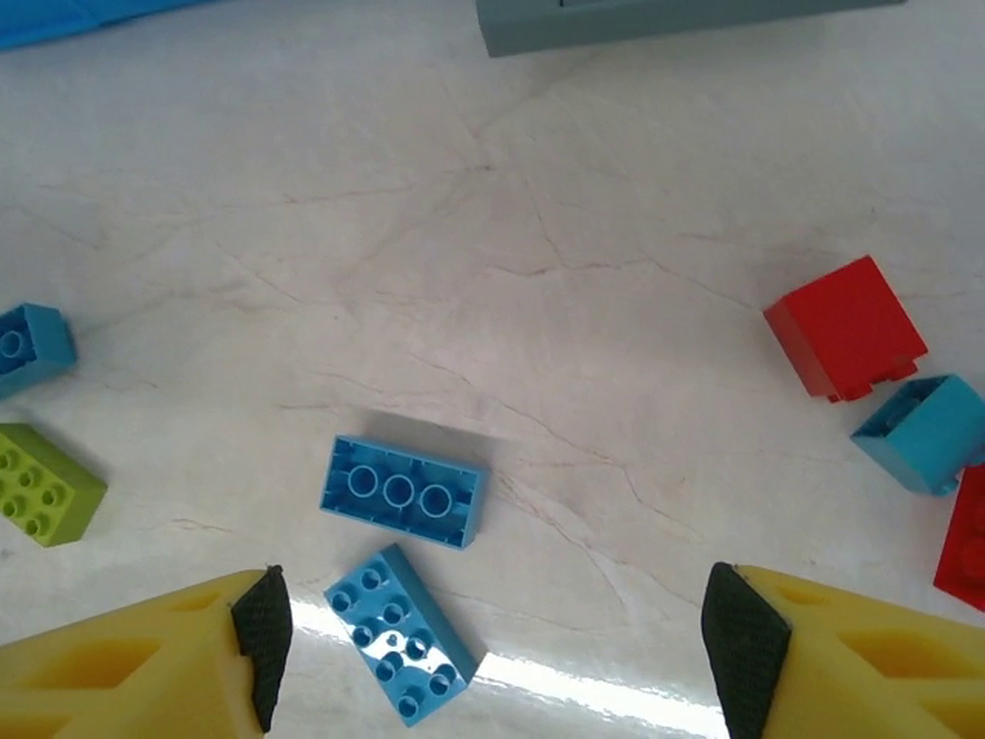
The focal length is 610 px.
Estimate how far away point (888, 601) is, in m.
0.222
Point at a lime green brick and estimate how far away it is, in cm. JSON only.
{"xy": [50, 493], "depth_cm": 28.4}
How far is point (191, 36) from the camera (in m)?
0.311
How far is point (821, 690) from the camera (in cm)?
6.2
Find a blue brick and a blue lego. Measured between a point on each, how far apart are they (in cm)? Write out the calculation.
Blue brick: at (422, 665), depth ≈ 23.9 cm
Blue lego: at (394, 488), depth ≈ 24.8 cm
Gap in the image plane ≈ 7.0 cm
Depth gap = 24.8 − 23.9 = 0.9 cm
Total distance = √(gap in the image plane² + depth gap²) = √(7.0² + 0.9²) = 7.1 cm
